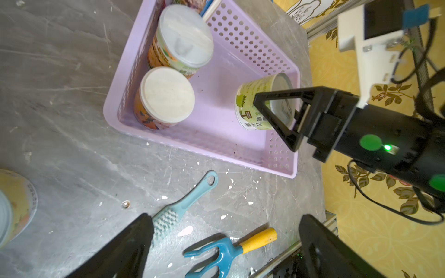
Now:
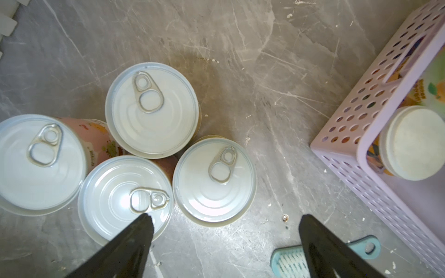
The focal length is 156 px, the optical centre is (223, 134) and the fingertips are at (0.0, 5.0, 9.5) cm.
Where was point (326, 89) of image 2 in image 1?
[112, 73]
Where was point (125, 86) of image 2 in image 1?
out of view
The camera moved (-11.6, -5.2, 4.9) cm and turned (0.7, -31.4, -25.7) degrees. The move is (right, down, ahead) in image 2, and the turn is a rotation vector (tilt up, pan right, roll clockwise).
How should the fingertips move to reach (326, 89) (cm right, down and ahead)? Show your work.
In image 1: (112, 73)
Lens distortion: small
Without the rotation = (112, 73) rotated by (-0.7, 31.4, 25.7) degrees = (239, 66)
Shift in x = 239 - 326 = -87 px
Pixels from centre = 239 - 223 = 16 px
Depth = (focal length * move right - pixels from centre * move ahead) / shift = (156 * (-11.6) - 16 * 4.9) / (-87) = (-1809.6 - 78.4) / (-87) = -1888 / (-87) = 21.7 cm
Right of the camera ≈ 14.4 cm
Down from the camera ≈ -6.0 cm
From the fingertips = (right, down, depth) - fingertips = (14.4, -6.0, 21.7) - (0.0, 5.0, 9.5) = (14.4, -11.0, 12.2) cm
Is that point where the fingertips would close? no
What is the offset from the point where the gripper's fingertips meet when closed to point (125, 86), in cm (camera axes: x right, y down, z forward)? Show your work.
In image 1: out of view, so can't triangulate
Depth ≈ 12.8 cm
Right of the camera ≈ -8.1 cm
Down from the camera ≈ -3.7 cm
From the fingertips = (right, down, depth) - fingertips = (-8.1, -3.7, 12.8) - (0.0, 5.0, 9.5) = (-8.1, -8.7, 3.3) cm
Is that point where the fingertips would close? no
